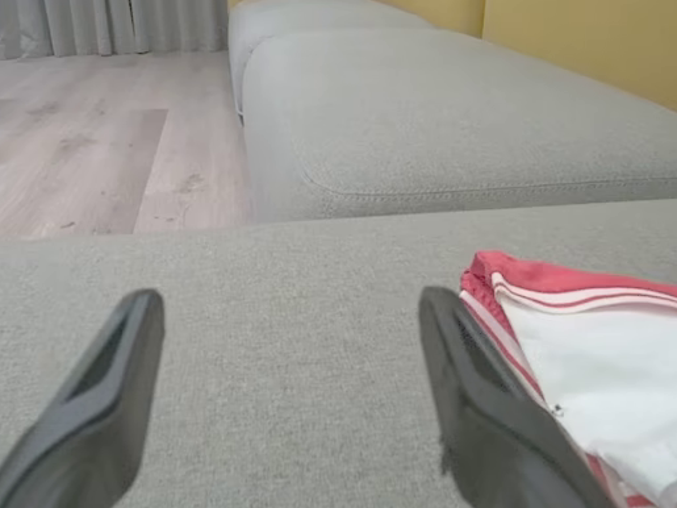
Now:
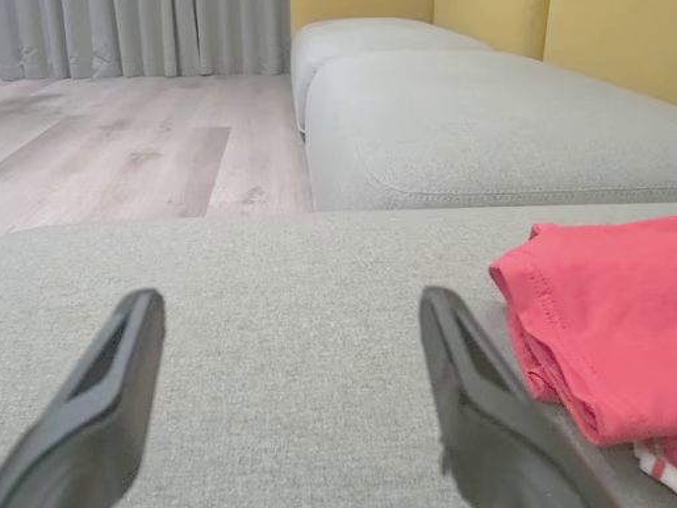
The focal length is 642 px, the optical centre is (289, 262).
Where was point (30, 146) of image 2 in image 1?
out of view
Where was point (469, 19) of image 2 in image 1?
out of view
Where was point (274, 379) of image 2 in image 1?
[171, 471]
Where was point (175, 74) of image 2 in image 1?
[109, 52]
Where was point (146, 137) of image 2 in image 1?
[78, 122]
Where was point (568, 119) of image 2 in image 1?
[509, 106]
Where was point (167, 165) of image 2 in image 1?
[100, 152]
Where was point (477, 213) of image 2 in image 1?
[414, 227]
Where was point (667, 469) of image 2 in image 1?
out of view
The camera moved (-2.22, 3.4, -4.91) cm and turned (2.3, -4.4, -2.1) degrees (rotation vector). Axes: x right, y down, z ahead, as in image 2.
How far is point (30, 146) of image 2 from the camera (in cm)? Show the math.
In image 1: out of view, so can't triangulate
Depth by eye ≈ 222.1 cm
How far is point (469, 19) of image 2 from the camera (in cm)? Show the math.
In image 1: out of view, so can't triangulate
Depth by eye ≈ 217.8 cm
